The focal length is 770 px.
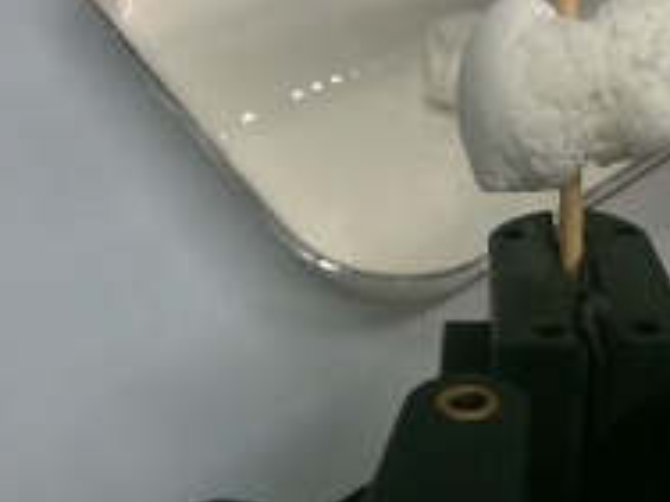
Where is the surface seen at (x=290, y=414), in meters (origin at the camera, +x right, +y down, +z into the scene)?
(-0.008, 0.031, 0.152)

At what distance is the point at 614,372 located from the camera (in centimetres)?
7.3

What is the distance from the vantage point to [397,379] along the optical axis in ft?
0.510

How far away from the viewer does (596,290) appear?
0.277 feet

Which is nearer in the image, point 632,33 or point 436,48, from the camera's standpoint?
point 632,33

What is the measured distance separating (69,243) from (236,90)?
0.180 ft

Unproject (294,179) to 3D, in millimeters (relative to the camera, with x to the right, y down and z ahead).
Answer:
(-8, -16, 183)

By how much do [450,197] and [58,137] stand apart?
0.307 ft

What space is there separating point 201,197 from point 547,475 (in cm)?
12.6

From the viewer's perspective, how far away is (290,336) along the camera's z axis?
0.162 metres

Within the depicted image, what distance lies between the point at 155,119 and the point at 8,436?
8.2cm

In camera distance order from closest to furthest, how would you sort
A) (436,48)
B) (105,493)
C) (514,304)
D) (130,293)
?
(514,304)
(105,493)
(130,293)
(436,48)

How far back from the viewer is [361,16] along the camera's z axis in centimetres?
21.7

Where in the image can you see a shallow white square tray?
(197,108)

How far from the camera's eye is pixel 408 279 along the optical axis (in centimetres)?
14.7

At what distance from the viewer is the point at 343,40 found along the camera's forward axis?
0.211 meters

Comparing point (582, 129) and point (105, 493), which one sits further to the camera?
point (105, 493)

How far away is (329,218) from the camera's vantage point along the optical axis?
0.176 m
